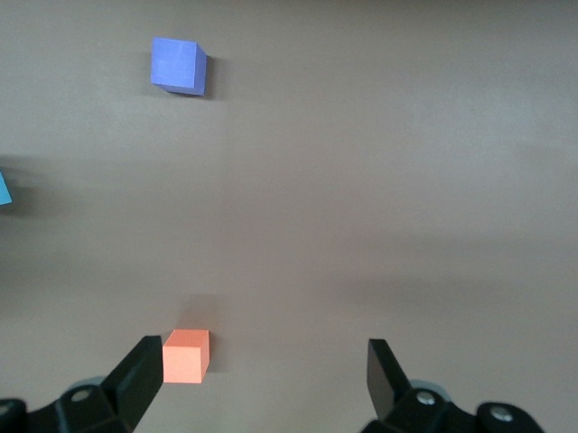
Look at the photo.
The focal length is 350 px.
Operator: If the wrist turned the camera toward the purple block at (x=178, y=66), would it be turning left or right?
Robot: left
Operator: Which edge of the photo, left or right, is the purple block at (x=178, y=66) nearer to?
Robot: left
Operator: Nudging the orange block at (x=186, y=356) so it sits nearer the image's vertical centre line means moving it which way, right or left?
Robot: right
